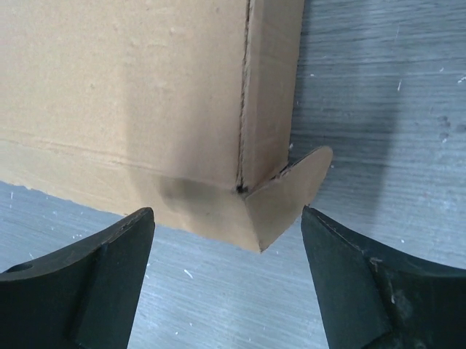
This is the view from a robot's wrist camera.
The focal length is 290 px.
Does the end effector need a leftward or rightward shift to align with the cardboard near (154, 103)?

left

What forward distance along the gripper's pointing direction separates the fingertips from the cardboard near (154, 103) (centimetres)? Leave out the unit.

2.5

